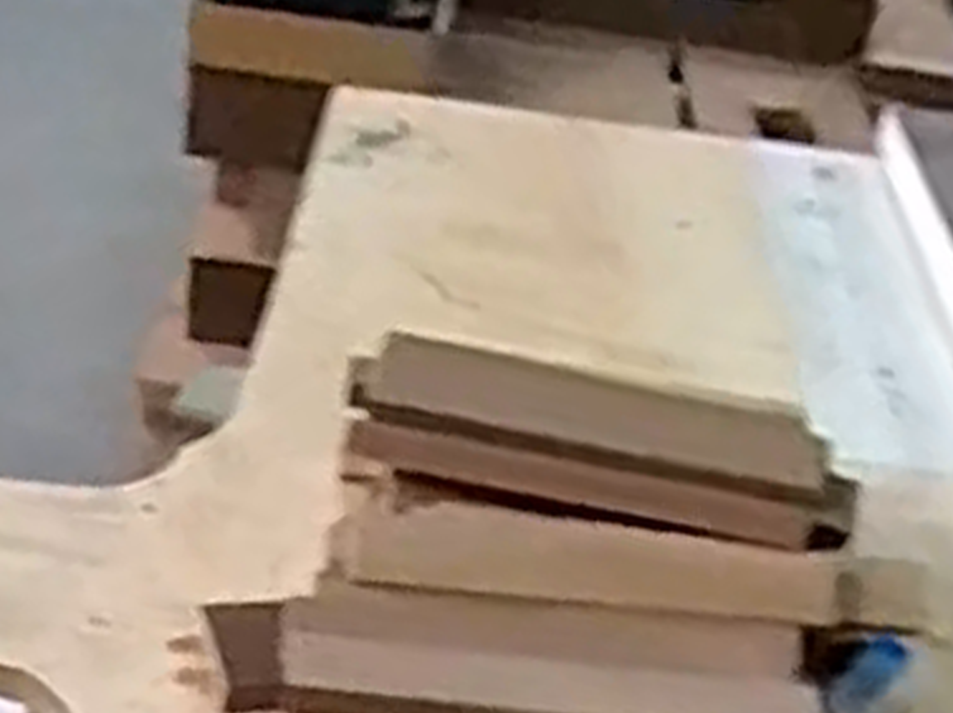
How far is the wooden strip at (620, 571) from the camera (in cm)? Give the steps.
Endpoints: (335, 535), (838, 584)
Actual size ≈ 18.7 cm
Size in pixels = √((838 - 335)² + (584 - 535)²) = 505 px
Focal length ≈ 1800 px
Distance = focal length · actual size / size in pixels = 1800 · 18.7 / 505 = 66.7 cm
